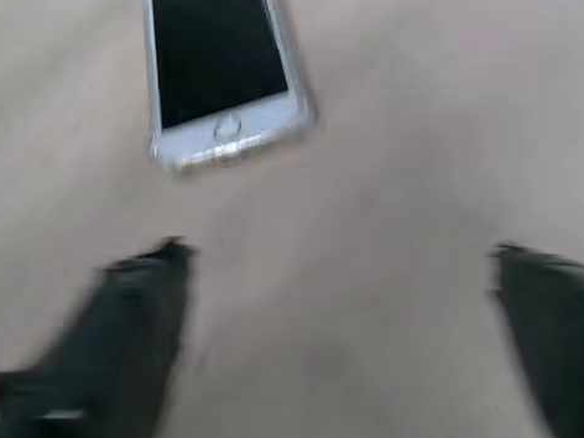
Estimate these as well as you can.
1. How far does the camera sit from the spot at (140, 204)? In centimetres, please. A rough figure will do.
17 cm
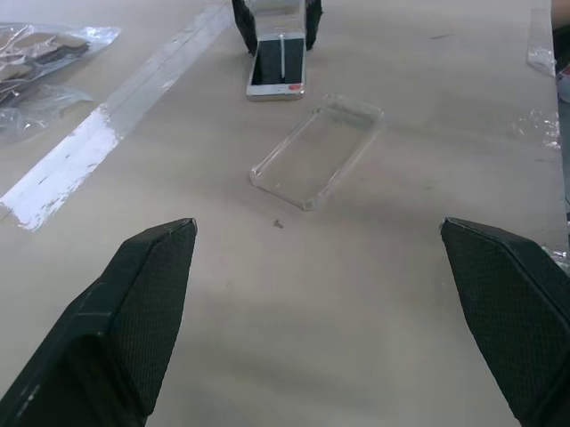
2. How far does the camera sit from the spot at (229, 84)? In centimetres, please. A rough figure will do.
32 cm
